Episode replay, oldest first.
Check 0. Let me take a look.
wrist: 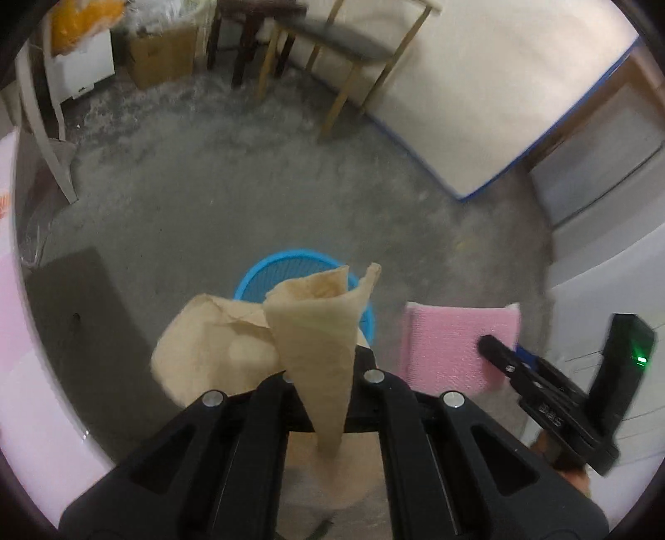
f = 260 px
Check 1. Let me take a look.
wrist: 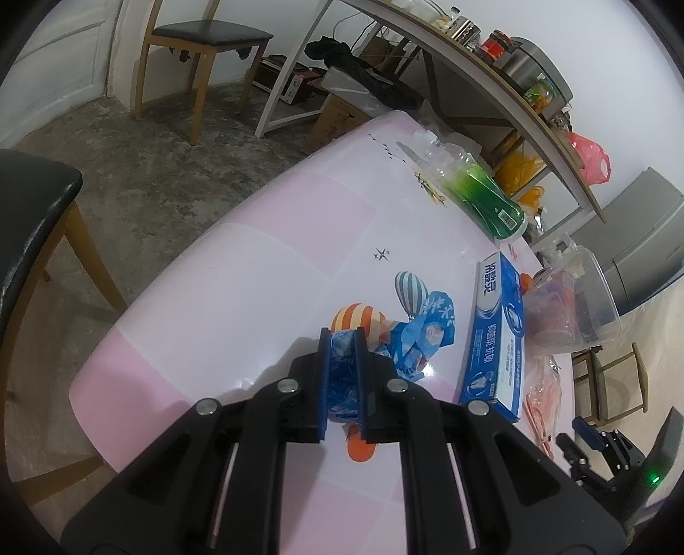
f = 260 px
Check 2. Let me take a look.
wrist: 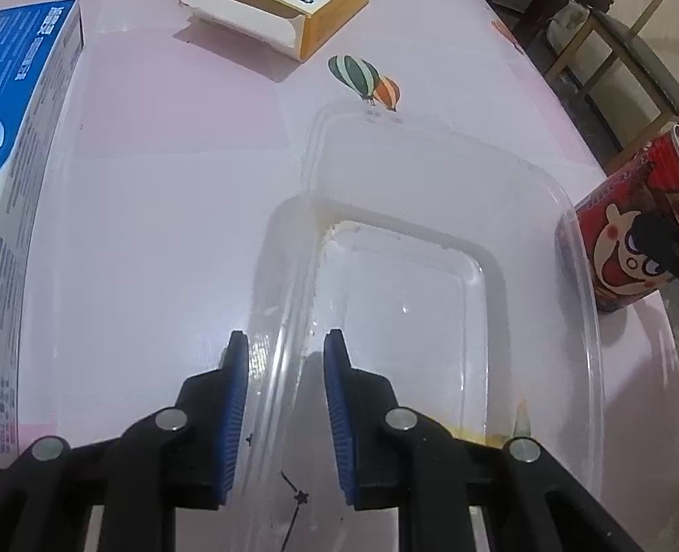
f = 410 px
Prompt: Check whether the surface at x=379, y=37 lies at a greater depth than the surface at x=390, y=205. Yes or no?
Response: Yes

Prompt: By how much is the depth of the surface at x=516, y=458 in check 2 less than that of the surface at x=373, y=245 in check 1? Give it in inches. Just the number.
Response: 5.5

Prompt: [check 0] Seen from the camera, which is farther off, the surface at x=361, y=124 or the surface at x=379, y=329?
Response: surface at x=361, y=124

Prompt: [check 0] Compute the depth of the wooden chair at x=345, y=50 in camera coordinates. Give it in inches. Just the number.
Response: 22.1

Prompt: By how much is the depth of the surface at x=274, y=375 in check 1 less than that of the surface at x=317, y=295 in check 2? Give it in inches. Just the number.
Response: 1.0

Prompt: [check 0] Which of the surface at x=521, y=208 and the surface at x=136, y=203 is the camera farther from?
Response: surface at x=521, y=208

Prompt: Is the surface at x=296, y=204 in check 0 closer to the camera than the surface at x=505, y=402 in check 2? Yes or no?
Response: No

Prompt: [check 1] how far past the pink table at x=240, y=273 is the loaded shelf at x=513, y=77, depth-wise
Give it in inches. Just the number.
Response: 13.0

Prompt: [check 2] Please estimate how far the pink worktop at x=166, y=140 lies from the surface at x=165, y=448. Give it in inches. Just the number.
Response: 5.1

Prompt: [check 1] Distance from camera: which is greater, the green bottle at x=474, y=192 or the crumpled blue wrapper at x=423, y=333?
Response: green bottle

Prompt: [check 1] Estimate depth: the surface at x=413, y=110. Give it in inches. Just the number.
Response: 37.8

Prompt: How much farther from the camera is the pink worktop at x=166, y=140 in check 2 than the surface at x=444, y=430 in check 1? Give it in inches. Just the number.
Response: 3.5

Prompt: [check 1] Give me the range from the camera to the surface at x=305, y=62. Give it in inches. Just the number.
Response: 47.6

